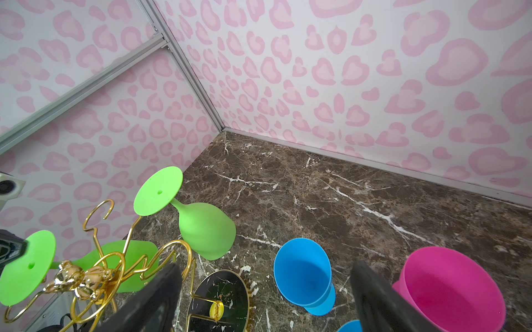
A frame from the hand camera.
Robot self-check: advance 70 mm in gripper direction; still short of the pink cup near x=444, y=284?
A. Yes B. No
A.
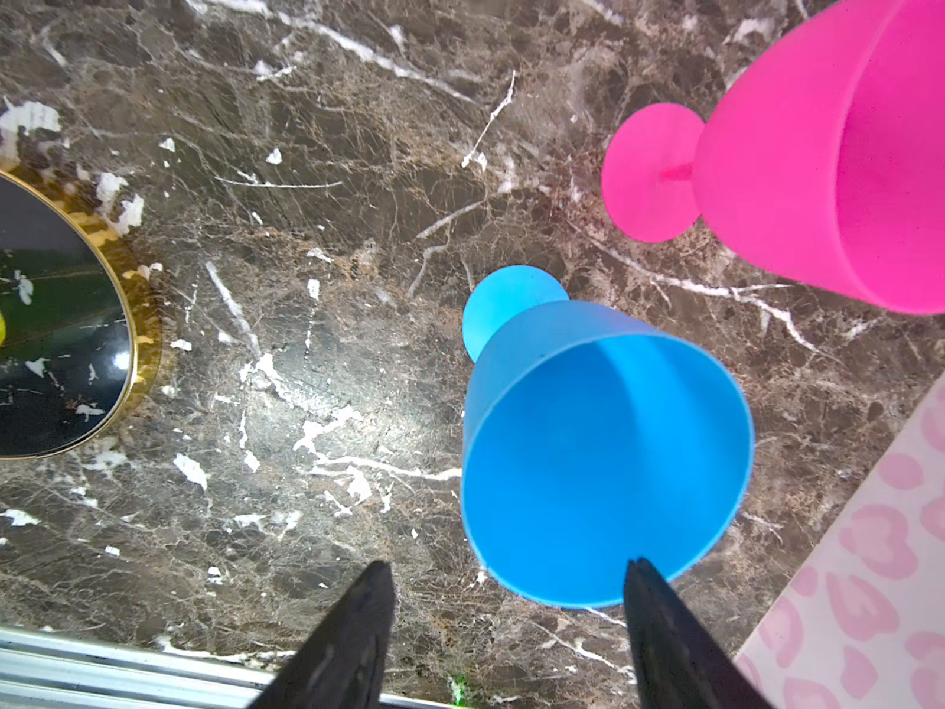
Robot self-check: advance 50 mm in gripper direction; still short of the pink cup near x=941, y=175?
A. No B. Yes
B.
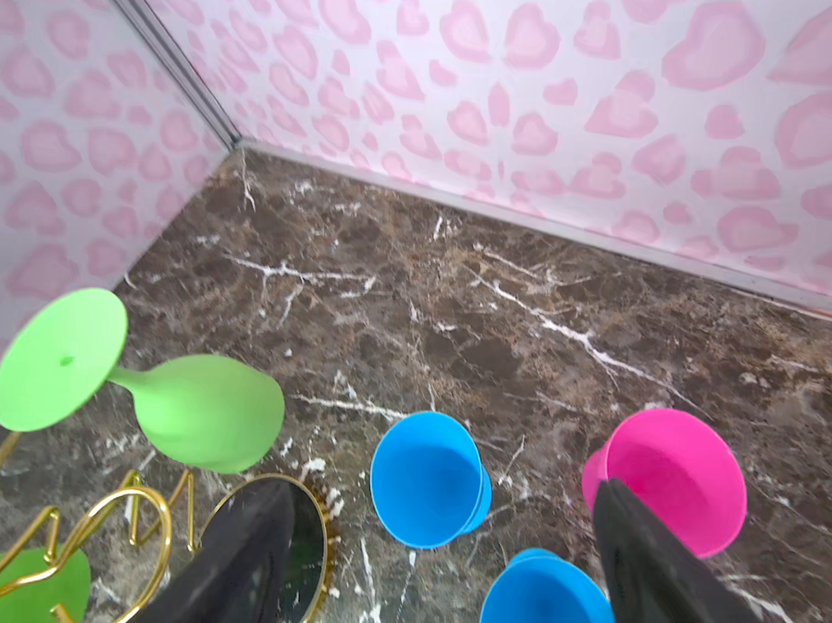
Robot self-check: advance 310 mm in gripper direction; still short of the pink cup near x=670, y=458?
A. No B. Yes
A.
